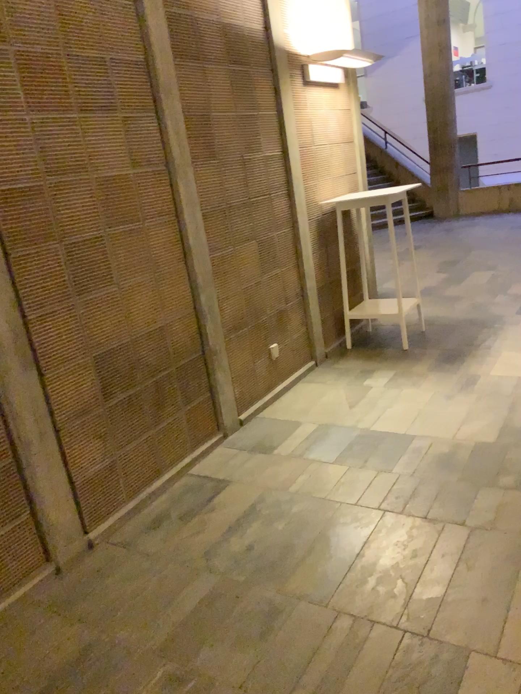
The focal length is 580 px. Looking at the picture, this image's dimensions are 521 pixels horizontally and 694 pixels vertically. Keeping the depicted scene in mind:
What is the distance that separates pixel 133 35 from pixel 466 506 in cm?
261

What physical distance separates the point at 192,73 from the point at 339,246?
2033 mm

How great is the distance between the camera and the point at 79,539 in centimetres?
254

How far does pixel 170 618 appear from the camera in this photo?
6.78 ft

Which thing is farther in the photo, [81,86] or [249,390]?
[249,390]

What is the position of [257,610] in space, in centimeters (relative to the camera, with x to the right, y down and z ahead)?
(-1, 95, 204)

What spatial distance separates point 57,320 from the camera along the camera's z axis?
242 cm

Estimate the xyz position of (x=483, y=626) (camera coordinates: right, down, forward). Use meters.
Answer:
(0.70, 0.90, 1.81)

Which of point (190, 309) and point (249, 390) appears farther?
point (249, 390)

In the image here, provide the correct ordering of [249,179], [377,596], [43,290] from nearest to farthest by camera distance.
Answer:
1. [377,596]
2. [43,290]
3. [249,179]

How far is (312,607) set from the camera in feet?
6.58

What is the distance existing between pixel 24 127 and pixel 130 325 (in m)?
0.98

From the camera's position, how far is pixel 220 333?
3387 mm

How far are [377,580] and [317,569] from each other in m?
0.23

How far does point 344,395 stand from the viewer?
12.3 feet

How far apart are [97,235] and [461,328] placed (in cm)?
317

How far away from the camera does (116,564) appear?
242 cm

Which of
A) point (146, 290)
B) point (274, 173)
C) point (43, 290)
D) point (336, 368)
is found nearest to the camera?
point (43, 290)

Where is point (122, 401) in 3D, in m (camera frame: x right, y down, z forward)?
(-0.66, 0.30, 2.76)

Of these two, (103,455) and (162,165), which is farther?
(162,165)

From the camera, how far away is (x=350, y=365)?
14.0ft

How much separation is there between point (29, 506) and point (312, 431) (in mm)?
1606

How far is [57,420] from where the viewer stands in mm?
2428
